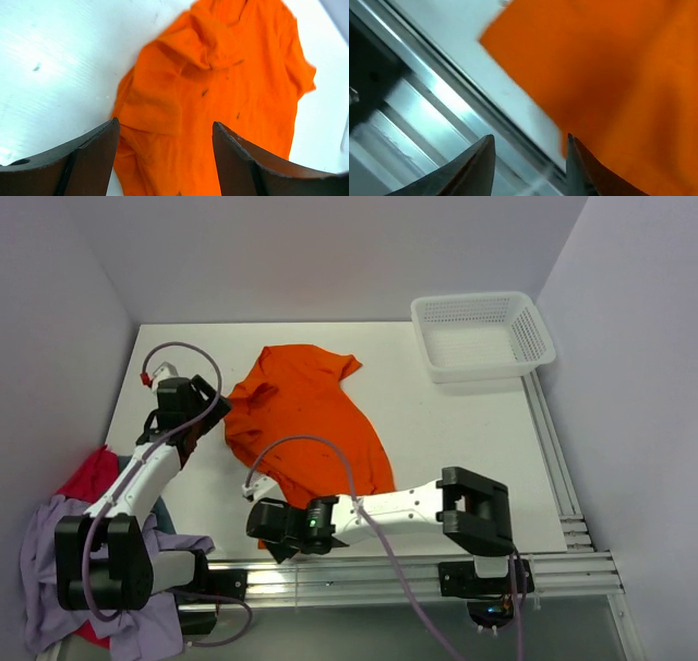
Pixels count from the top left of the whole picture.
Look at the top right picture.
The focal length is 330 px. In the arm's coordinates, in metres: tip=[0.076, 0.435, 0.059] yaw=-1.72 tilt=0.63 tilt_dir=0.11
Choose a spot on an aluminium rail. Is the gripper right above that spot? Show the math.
Aluminium rail: at (435, 105)
Spot straight below the gripper: (546, 115)
Error right in the image ≈ -0.069 m
Error up in the image ≈ 0.003 m
Image right, in the arm's axes = (cos(yaw), sin(yaw)) = (cos(-1.72), sin(-1.72)) = (-0.149, -0.989)
Image up, in the arm's axes = (-sin(yaw), cos(yaw)) = (0.989, -0.149)
Move = error right × image right + error up × image up = -0.069 × (-0.149, -0.989) + 0.003 × (0.989, -0.149) = (0.013, 0.068) m
Target = tip + move = (0.076, 0.435) + (0.013, 0.068) = (0.089, 0.503) m
Distance to move = √(0.013² + 0.068²) = 0.069 m
Lined up (within 0.02 m)? 0.069 ≥ 0.02, so no
